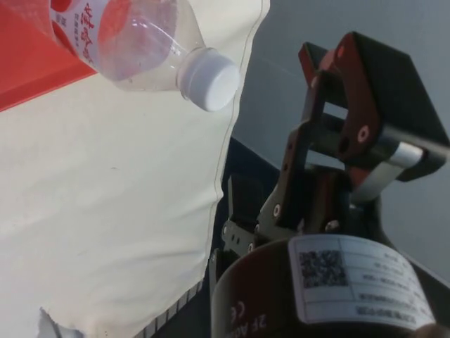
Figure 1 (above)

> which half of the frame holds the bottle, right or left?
left
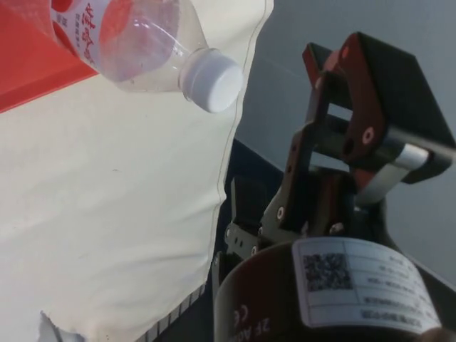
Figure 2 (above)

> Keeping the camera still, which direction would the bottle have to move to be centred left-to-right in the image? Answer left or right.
right
